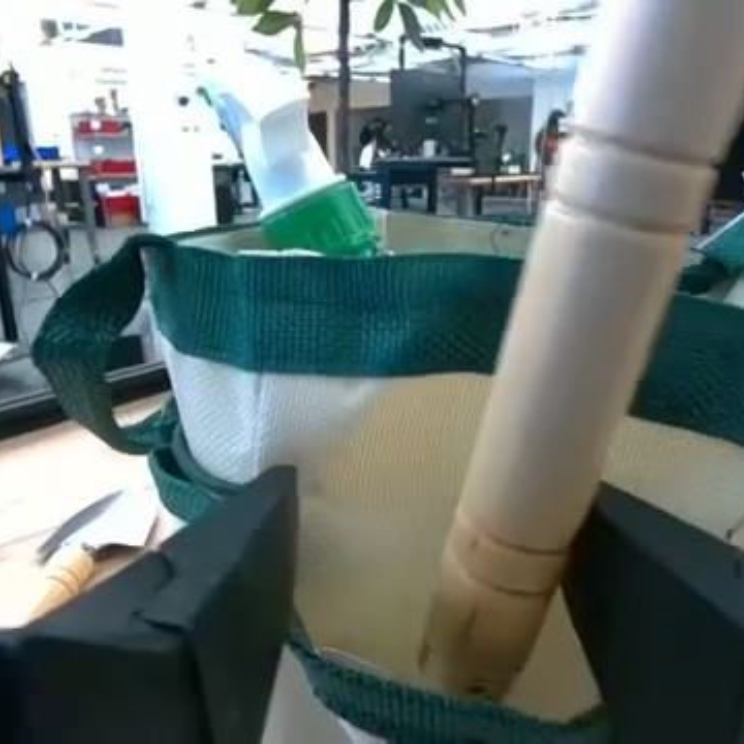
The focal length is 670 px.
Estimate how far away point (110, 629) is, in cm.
5.7
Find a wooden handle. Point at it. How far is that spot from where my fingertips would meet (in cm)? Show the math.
Where the fingertips would meet: pixel (427, 495), depth: about 11.0 cm
Wooden handle: pixel (67, 569), depth: about 30.3 cm
Forward = object depth - fingertip depth = 30.3 - 11.0 = 19.3 cm
Right of the fingertips: about -14.6 cm
Down from the fingertips: about 6.8 cm
Total distance = sqrt(forward^2 + right^2 + down^2) = sqrt(19.3^2 + (-14.6)^2 + 6.8^2) = 25.1 cm
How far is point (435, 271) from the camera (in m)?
0.10
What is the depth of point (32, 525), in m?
0.34
